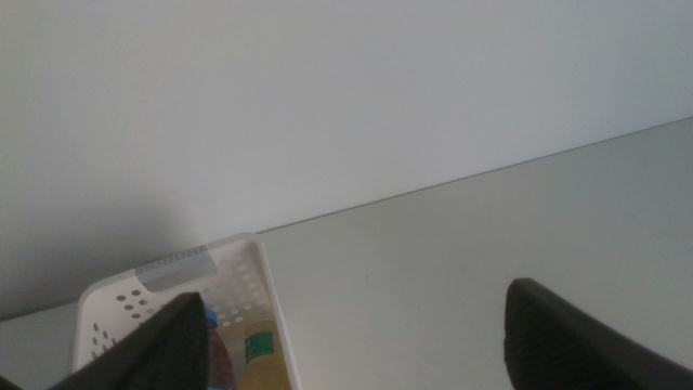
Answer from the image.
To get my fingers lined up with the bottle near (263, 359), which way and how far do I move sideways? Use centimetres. 8.5 to the left
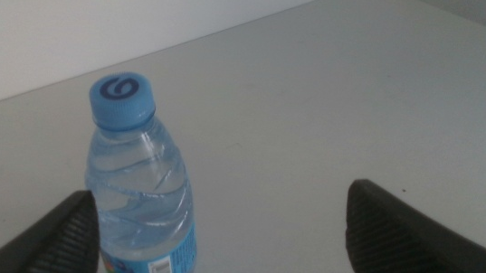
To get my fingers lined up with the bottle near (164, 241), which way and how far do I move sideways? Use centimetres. 3.4 to the left
